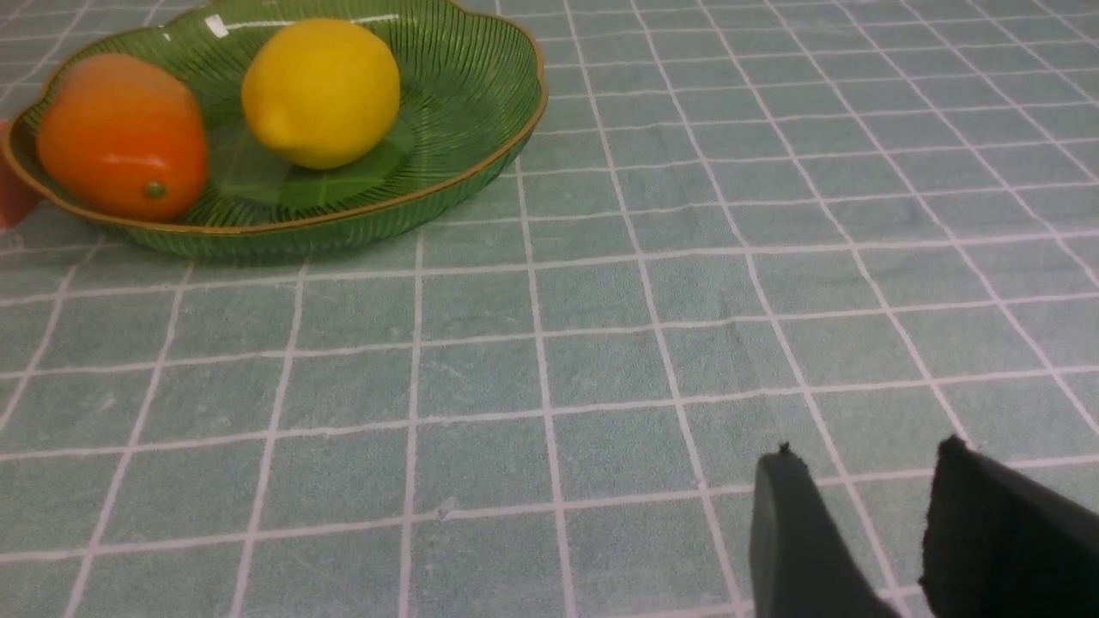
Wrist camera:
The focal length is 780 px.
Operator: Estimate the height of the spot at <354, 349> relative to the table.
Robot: 0.000 m
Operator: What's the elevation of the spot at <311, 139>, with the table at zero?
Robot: 0.031 m
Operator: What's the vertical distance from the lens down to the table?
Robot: 0.215 m
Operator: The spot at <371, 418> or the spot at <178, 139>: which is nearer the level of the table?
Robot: The spot at <371, 418>
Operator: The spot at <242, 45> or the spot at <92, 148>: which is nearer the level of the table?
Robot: The spot at <242, 45>
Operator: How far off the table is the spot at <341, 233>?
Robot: 0.024 m
